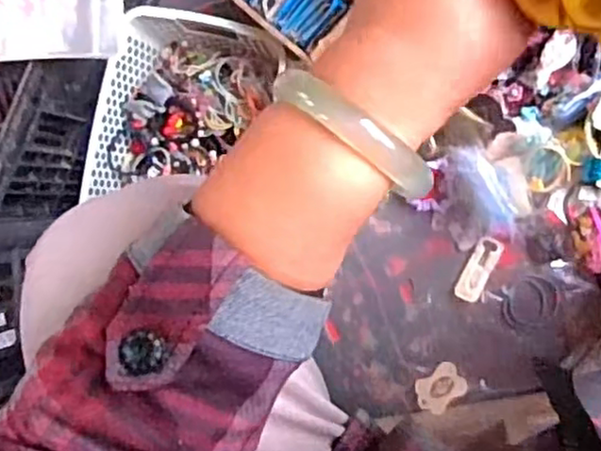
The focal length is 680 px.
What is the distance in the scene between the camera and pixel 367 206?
0.263 m

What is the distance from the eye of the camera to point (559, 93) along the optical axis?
72.0 cm

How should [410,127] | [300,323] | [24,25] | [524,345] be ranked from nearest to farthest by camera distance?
[410,127] < [300,323] < [24,25] < [524,345]

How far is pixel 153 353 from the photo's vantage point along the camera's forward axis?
26.1cm

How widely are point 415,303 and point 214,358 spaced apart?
0.552 meters

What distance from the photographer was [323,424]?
1.363ft

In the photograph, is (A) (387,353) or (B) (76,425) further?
(A) (387,353)

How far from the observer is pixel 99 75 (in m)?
0.742

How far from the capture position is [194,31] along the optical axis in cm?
77.0

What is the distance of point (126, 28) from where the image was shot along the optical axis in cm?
75.2

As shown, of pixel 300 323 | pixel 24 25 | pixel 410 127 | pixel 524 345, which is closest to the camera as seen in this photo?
pixel 410 127

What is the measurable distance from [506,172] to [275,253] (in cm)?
52.4

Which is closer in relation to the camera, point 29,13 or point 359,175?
point 359,175

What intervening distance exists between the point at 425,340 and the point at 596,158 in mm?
275

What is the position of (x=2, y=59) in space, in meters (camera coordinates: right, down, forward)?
(-0.286, -0.159, 0.656)

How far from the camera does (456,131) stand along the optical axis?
28.99 inches

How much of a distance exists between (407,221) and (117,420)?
552 mm

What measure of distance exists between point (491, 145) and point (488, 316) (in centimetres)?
19.4

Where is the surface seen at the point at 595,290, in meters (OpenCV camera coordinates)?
(0.327, 0.072, 0.744)

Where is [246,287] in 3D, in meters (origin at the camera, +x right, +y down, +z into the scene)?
(-0.021, 0.024, 0.261)

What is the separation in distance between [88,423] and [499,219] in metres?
0.524

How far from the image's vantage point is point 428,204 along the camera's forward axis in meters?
0.772

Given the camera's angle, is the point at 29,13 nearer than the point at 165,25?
Yes
